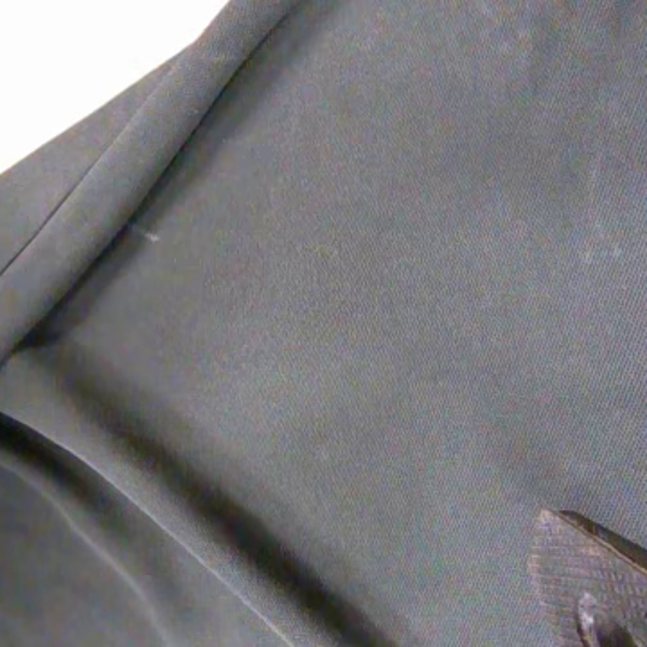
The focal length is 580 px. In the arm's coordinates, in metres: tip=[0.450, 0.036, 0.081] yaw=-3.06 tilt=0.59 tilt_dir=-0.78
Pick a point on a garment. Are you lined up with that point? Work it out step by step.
Garment: at (372, 302)
Spot straight below the gripper: (385, 439)
Offset right in the image ≈ -0.004 m
Offset up in the image ≈ 0.041 m
Image right, in the arm's axes = (cos(yaw), sin(yaw)) = (cos(-3.06), sin(-3.06)) = (-0.997, -0.082)
Image up, in the arm's axes = (-sin(yaw), cos(yaw)) = (0.082, -0.997)
Move = offset right · image right + offset up · image up = -0.004 · (-0.997, -0.082) + 0.041 · (0.082, -0.997) = (0.007, -0.041) m
Goal = tip + move = (0.450, 0.036) + (0.007, -0.041) = (0.457, -0.005) m
Length of the move = √(0.007² + (-0.041)²) = 0.042 m
Lined up (within 0.02 m)? 0.042 ≥ 0.02, so no
